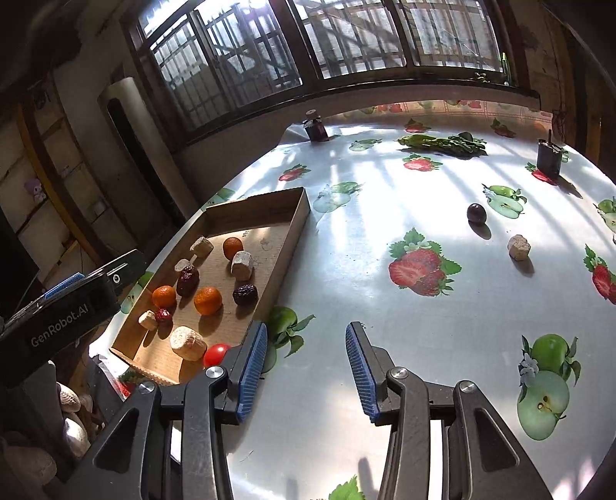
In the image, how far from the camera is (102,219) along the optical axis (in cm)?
136.6

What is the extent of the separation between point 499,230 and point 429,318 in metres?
0.156

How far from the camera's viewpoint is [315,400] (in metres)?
0.160

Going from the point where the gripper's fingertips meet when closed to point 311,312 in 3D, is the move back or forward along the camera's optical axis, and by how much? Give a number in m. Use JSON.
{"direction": "forward", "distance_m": 0.092}

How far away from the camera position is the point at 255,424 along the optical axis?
6.15 inches

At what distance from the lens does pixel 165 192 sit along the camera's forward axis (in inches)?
63.96

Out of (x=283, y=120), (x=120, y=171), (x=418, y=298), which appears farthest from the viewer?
(x=120, y=171)

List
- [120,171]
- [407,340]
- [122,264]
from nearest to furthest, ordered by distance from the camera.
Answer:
[122,264]
[407,340]
[120,171]

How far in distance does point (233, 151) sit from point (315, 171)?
1410mm

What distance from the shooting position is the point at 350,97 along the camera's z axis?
3.431ft

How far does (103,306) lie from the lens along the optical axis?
7.5 centimetres

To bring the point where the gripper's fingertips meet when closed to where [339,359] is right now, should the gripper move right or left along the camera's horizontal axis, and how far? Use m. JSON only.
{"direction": "right", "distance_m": 0.027}

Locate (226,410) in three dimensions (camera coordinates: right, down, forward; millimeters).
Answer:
(-25, 47, 63)

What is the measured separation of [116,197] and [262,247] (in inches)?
75.51

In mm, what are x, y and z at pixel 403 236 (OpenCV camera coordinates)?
(113, -33, 252)

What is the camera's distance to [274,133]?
1367mm

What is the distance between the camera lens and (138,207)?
5.209ft

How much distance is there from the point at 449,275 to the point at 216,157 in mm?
1890

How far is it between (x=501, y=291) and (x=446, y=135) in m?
0.475

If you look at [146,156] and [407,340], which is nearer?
[407,340]

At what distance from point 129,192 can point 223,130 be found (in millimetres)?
939

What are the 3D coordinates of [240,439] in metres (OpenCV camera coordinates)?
(-0.052, 0.141, 0.148)

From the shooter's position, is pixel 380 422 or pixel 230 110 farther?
pixel 230 110

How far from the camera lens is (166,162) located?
1586 millimetres

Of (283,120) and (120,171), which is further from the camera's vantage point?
(120,171)

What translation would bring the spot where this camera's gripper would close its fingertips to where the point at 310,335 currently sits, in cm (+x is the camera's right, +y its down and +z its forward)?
(0.5, 2.6, 7.4)

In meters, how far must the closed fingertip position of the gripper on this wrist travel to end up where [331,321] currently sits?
0.083
